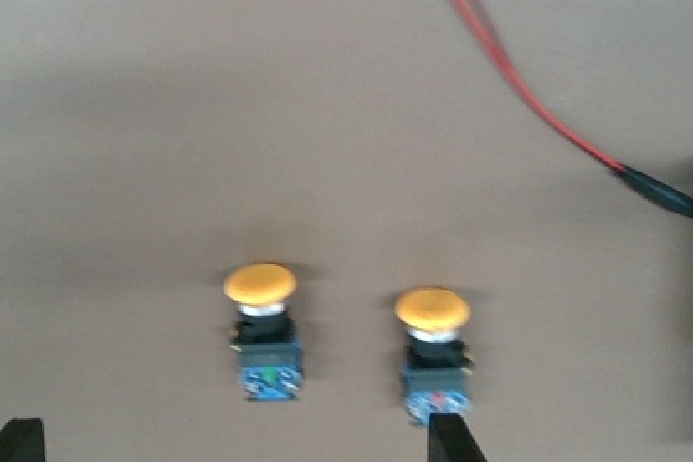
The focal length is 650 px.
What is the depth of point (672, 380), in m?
0.39
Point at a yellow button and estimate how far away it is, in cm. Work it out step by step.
Pixel: (260, 285)
Edges: (225, 284), (295, 284)
Size in pixels = 295 - 225 = 70 px
True size ≈ 4.0 cm
Distance = focal length · true size / size in pixels = 650 · 4.0 / 70 = 37.1 cm
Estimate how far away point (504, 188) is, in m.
0.37
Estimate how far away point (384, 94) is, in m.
0.36
